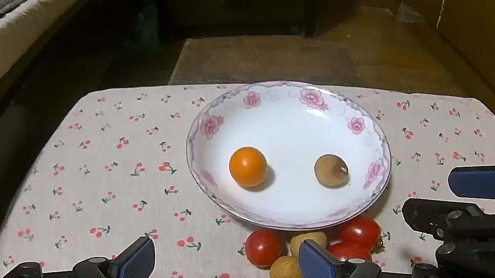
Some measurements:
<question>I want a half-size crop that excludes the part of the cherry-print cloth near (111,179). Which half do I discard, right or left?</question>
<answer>left</answer>
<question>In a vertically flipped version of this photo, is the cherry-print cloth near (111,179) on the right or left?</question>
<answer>left</answer>
